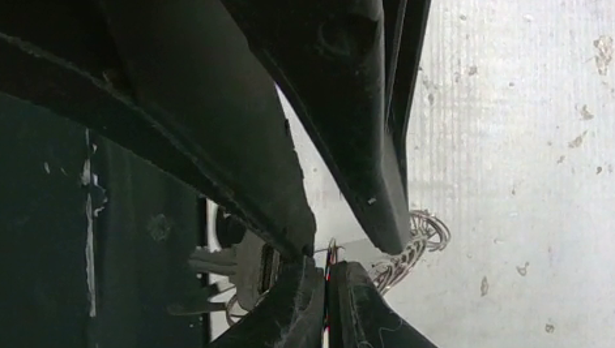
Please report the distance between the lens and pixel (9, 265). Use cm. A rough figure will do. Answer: Somewhere near 33 cm.
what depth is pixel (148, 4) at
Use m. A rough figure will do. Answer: I'd estimate 0.10 m.
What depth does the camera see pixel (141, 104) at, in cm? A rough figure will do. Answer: Roughly 10 cm from the viewpoint.
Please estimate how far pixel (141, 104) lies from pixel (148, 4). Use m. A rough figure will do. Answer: Looks like 0.02 m.
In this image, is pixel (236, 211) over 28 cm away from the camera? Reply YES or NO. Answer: NO
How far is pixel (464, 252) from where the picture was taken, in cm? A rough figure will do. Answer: It's roughly 32 cm from the lens.
